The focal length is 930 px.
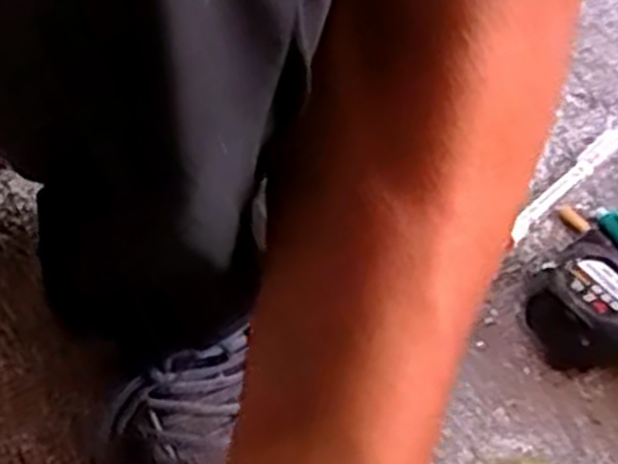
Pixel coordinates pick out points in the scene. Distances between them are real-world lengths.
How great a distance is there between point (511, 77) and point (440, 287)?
0.208 feet

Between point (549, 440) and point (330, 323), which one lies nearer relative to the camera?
point (330, 323)

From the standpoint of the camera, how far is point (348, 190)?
0.279m

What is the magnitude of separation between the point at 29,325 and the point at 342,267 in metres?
0.315

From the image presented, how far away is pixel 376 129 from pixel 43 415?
318 mm

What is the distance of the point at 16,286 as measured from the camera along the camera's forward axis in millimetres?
552

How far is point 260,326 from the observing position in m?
0.307

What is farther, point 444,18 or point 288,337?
point 288,337

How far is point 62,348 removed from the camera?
1.747 ft

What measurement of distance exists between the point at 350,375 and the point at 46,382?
11.64 inches

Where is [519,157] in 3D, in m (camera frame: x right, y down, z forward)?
(0.063, -0.022, 0.280)

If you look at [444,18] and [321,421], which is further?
[321,421]

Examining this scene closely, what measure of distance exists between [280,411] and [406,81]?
11.1cm

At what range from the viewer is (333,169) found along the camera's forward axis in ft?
0.931

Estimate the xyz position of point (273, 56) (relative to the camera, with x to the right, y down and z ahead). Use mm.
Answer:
(-8, -41, 216)

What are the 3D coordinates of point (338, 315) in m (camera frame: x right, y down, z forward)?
(0.009, 0.026, 0.282)

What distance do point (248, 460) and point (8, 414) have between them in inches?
10.01

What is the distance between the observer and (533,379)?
53.5cm

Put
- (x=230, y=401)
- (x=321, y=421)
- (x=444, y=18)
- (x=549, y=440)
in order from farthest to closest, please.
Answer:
(x=549, y=440) → (x=230, y=401) → (x=321, y=421) → (x=444, y=18)

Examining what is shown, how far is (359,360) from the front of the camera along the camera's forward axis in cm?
27.9

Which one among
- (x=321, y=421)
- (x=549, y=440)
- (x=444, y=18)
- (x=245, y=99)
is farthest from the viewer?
(x=549, y=440)

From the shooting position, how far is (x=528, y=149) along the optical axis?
0.281 m

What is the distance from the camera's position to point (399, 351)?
0.907 feet
